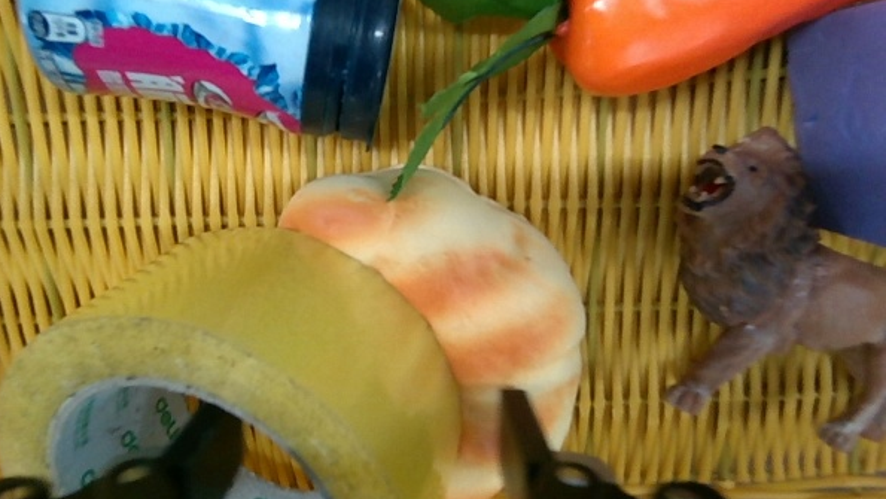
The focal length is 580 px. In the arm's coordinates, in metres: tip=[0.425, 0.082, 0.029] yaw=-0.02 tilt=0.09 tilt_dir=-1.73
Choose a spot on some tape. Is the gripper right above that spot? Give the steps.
Tape: at (277, 320)
Where the gripper would land: (375, 413)
Offset right in the image ≈ -0.018 m
Offset up in the image ≈ 0.043 m
Image right, in the arm's axes = (cos(yaw), sin(yaw)) = (cos(-0.02), sin(-0.02)) = (1.000, -0.020)
Image up, in the arm's axes = (-sin(yaw), cos(yaw)) = (0.020, 1.000)
Move = offset right * image right + offset up * image up = -0.018 * (1.000, -0.020) + 0.043 * (0.020, 1.000) = (-0.017, 0.043) m
Goal = tip + move = (0.425, 0.082) + (-0.017, 0.043) = (0.408, 0.125) m
Distance to move = sqrt((-0.017)^2 + 0.043^2) = 0.046 m
Lined up (within 0.02 m)? 0.046 >= 0.02, so no
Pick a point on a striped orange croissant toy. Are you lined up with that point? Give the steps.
Striped orange croissant toy: at (484, 292)
Where the gripper would land: (375, 413)
Offset right in the image ≈ 0.029 m
Offset up in the image ≈ 0.040 m
Image right, in the arm's axes = (cos(yaw), sin(yaw)) = (cos(-0.02), sin(-0.02)) = (1.000, -0.020)
Image up, in the arm's axes = (-sin(yaw), cos(yaw)) = (0.020, 1.000)
Move = offset right * image right + offset up * image up = 0.029 * (1.000, -0.020) + 0.040 * (0.020, 1.000) = (0.030, 0.039) m
Goal = tip + move = (0.425, 0.082) + (0.030, 0.039) = (0.455, 0.121) m
Distance to move = sqrt(0.030^2 + 0.039^2) = 0.049 m
Lined up (within 0.02 m)? 0.049 >= 0.02, so no
